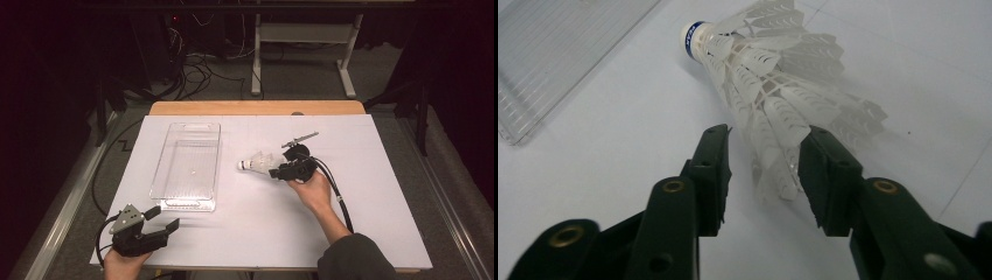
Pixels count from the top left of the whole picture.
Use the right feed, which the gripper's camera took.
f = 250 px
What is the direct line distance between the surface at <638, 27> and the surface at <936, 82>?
It comes to 0.214 m.

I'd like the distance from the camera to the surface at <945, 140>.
Its depth is about 0.129 m.

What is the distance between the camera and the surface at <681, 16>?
Close to 0.200 m.

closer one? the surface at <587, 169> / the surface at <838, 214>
The surface at <838, 214>.

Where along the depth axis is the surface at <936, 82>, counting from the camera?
The camera is 0.140 m from the surface at <936, 82>.

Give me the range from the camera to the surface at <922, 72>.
Looks like 0.144 m.

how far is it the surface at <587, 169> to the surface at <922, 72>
My estimate is 0.217 m.

